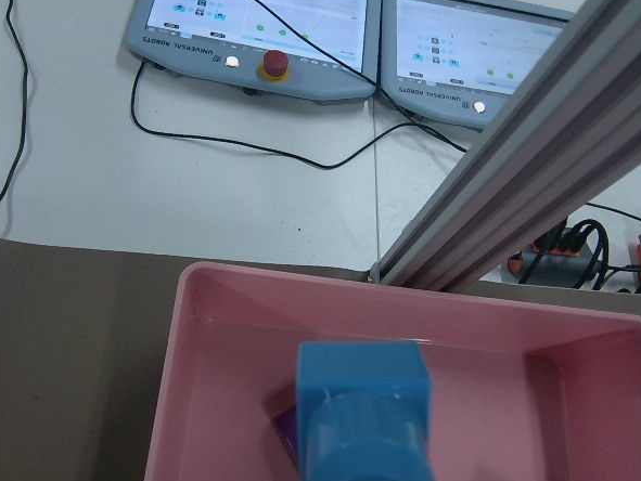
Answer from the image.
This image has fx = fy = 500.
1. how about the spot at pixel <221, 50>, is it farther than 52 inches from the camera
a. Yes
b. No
b.
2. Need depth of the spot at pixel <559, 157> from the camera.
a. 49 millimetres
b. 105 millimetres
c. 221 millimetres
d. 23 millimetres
c.
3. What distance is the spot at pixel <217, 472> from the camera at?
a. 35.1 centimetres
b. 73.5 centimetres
a.
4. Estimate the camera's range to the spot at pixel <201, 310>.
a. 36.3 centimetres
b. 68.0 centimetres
a.
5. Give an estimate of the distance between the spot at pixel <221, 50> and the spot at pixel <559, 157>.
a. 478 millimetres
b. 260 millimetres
a.
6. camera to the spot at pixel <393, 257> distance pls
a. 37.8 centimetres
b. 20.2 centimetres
a.
